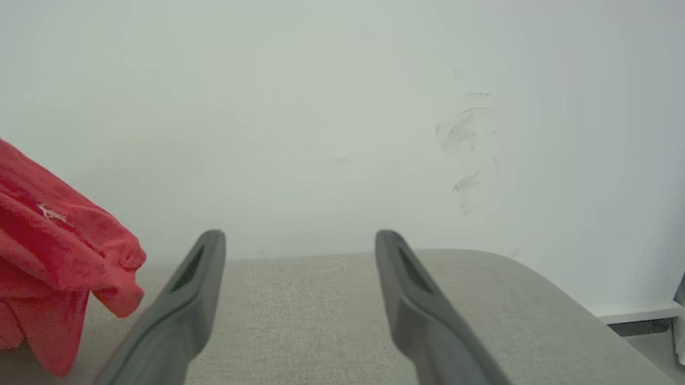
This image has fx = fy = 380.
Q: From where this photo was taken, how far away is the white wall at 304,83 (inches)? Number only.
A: 22.4
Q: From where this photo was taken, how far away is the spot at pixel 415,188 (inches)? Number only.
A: 25.7
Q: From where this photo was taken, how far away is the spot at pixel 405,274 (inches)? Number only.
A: 3.5
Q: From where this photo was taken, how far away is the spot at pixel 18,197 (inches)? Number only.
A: 7.8
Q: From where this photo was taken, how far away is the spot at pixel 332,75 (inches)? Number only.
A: 22.6
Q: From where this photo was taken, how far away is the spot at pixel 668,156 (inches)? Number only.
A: 28.3
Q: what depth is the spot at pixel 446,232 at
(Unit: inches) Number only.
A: 27.1
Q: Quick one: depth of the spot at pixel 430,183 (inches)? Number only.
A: 25.7
